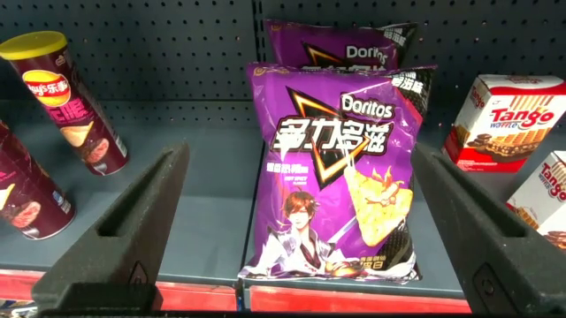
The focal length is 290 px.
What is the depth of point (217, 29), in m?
0.428
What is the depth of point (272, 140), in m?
0.298
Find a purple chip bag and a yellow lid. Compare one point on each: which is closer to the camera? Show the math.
Purple chip bag: pixel (340, 119), depth ≈ 28.7 cm
Yellow lid: pixel (34, 44), depth ≈ 34.8 cm
Comparison: 28.7 < 34.8
Answer: purple chip bag
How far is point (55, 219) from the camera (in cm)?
39.5
